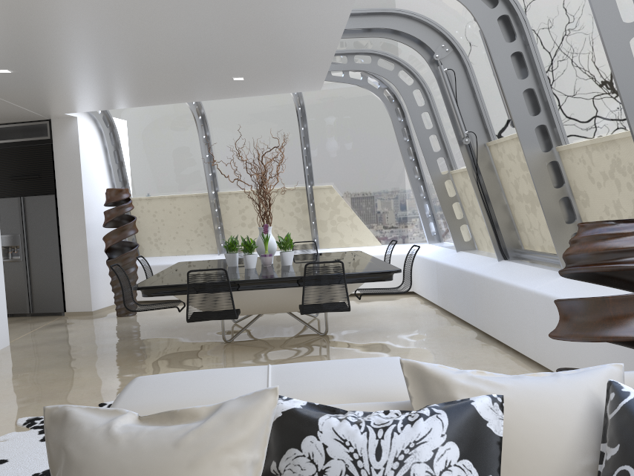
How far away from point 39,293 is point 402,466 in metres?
9.51

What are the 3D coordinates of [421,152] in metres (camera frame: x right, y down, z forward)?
(1.51, -1.23, 9.51)

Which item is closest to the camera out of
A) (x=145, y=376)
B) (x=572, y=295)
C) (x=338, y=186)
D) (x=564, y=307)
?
(x=145, y=376)

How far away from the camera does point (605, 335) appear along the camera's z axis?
273cm

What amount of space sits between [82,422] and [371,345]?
16.6 feet

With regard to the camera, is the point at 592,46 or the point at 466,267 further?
the point at 466,267

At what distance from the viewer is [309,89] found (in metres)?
8.48

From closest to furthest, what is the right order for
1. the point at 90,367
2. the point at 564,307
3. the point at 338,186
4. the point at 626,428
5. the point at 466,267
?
the point at 626,428
the point at 564,307
the point at 90,367
the point at 466,267
the point at 338,186

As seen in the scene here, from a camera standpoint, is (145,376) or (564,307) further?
(564,307)

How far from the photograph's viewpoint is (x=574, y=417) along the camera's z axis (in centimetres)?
155

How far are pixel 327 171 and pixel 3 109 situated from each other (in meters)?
4.58

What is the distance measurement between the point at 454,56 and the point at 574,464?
5584 mm

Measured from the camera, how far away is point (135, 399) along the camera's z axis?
191cm

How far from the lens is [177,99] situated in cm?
867

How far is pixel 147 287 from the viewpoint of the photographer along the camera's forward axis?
5938mm

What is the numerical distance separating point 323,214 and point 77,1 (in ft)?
20.1

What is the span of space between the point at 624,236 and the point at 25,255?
906cm

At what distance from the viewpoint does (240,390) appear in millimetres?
1942

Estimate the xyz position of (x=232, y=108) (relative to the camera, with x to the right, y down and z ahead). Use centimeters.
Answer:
(-127, -196, 998)

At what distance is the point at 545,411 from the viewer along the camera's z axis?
1.55 meters

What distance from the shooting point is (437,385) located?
1.63m

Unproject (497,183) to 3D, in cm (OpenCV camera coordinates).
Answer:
(181, -54, 659)

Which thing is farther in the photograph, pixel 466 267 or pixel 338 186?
pixel 338 186
